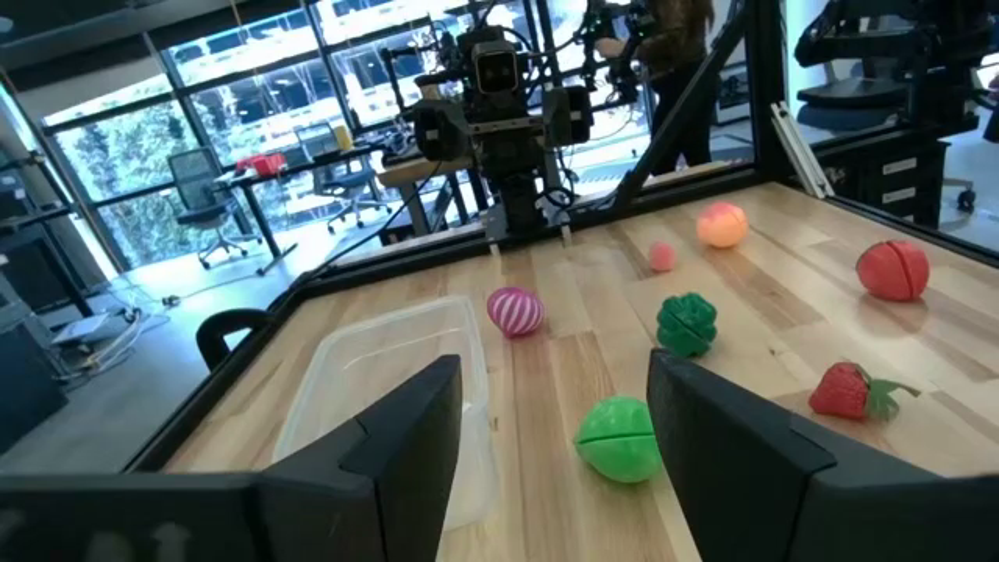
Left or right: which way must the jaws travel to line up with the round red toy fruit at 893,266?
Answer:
Right
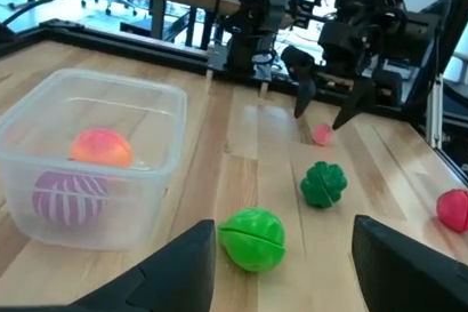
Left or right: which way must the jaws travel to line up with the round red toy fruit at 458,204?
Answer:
Right
